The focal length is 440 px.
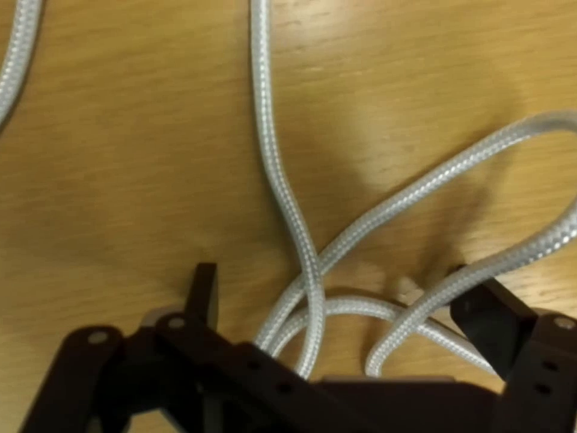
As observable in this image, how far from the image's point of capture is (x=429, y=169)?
156 mm

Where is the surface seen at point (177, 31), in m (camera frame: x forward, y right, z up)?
(0.135, -0.035, 0.058)

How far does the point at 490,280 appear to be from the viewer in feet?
0.48

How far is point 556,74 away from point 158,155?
132mm

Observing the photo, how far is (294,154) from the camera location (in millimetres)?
151

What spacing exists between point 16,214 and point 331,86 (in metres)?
0.12

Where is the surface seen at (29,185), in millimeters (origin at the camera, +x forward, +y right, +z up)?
(146, -89, 11)

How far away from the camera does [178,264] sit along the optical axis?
15.9cm

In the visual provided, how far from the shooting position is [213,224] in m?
0.16

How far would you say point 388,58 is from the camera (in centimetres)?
14.3

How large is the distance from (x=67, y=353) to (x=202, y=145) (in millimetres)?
77

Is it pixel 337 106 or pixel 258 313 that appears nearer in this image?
pixel 337 106

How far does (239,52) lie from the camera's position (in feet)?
0.46

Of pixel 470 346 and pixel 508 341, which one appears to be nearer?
pixel 508 341

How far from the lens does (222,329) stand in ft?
0.56

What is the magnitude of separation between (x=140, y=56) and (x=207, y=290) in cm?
7.6

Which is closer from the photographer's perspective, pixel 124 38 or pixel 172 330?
pixel 172 330

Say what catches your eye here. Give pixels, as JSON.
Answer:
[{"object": "white ropes", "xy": [312, 282]}]
